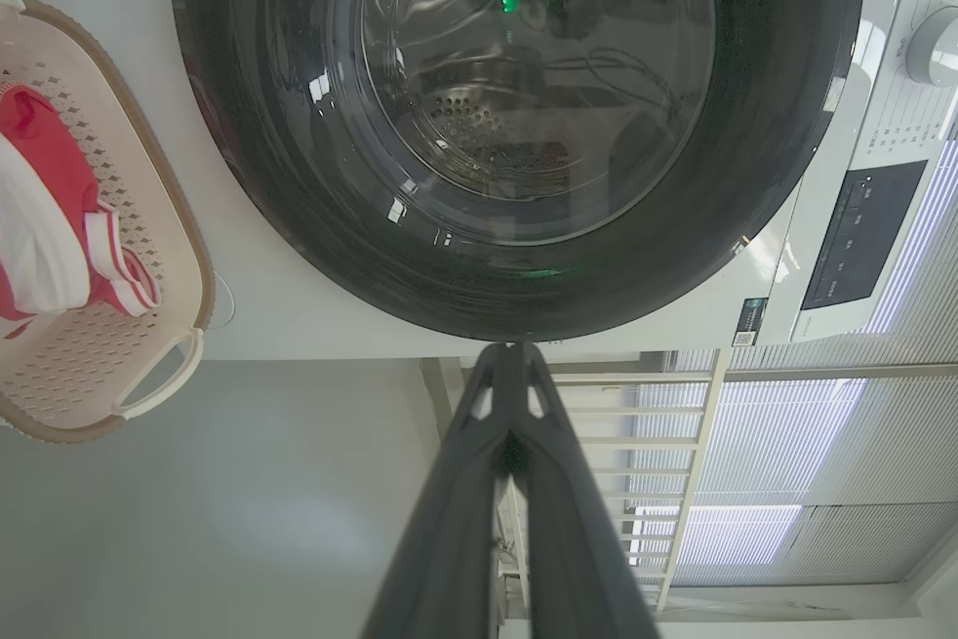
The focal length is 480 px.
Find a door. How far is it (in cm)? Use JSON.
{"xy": [293, 181], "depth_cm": 40.5}
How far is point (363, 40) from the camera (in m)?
0.405
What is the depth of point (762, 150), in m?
0.373
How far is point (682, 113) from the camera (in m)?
0.390
